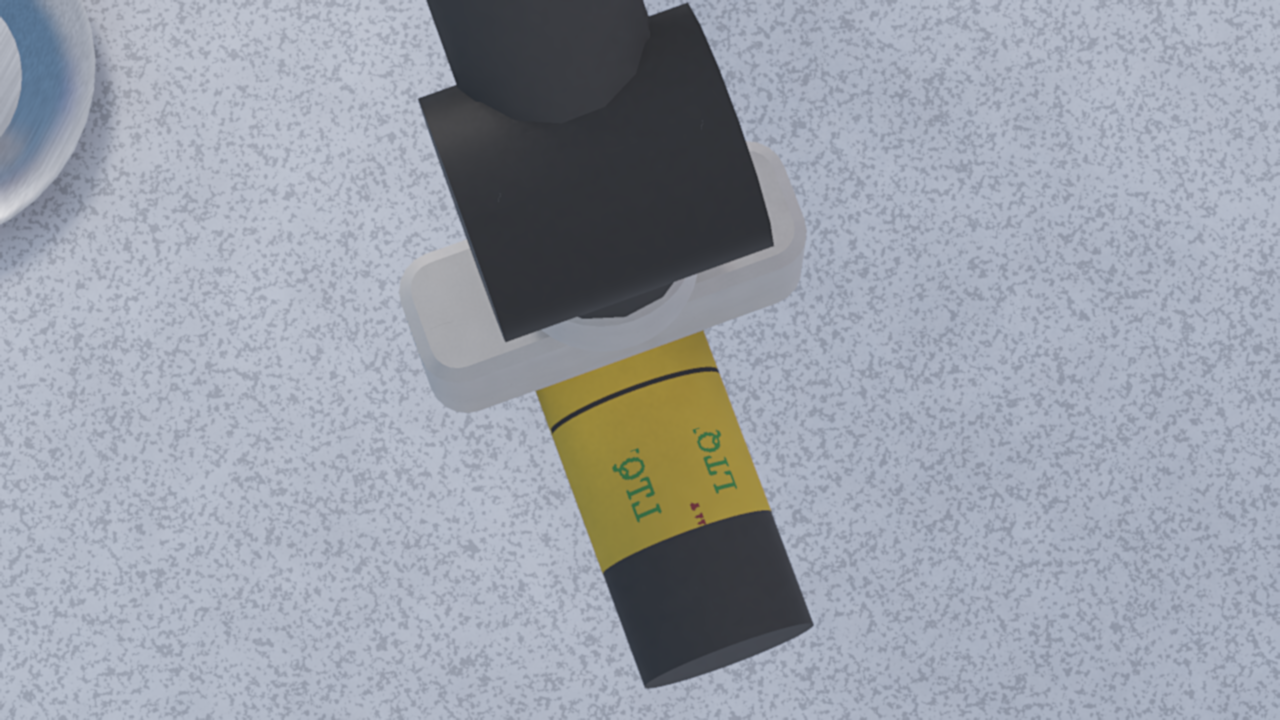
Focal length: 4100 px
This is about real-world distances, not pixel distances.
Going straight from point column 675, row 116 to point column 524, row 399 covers 0.62 metres.
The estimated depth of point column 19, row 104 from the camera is 1.74 metres.
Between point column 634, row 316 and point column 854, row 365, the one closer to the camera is point column 634, row 316.
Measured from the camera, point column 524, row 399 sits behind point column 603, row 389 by 0.38 metres.
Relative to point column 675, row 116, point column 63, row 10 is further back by 0.63 metres.
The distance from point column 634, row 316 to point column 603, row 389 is 0.14 metres.
